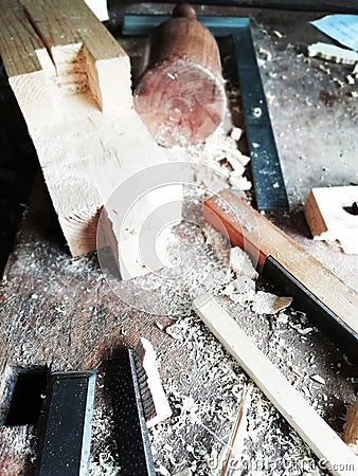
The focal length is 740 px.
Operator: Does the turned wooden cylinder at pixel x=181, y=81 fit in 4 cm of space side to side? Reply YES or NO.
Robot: NO
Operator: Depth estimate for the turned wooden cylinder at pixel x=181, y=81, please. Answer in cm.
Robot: 67.2 cm
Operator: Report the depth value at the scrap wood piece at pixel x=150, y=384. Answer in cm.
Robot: 51.9 cm
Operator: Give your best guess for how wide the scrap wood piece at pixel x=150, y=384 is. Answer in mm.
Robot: 14 mm
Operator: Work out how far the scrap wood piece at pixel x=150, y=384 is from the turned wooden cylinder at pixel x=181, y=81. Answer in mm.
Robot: 289 mm
